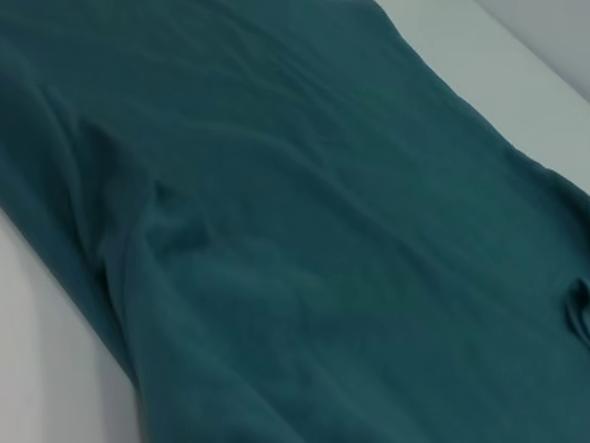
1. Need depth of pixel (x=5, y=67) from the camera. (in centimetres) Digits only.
39.9
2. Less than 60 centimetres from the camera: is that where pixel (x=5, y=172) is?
yes
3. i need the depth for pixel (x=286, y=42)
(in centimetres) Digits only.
64.6
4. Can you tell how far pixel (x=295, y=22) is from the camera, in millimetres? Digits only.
696
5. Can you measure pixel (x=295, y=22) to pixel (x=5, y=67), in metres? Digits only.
0.333
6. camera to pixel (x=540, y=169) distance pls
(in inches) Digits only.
26.7
